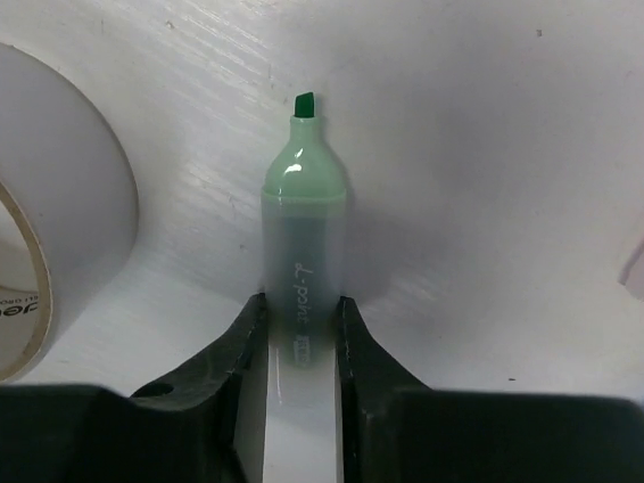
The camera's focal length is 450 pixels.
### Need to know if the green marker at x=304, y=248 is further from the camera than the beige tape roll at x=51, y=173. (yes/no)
yes

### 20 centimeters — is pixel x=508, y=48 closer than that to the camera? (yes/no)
yes

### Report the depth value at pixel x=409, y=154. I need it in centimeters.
12.5 centimeters

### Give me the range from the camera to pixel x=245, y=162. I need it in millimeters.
128 millimeters

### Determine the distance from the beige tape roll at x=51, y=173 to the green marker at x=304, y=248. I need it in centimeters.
6.5 centimeters

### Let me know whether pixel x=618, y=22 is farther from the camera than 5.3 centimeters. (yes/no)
yes

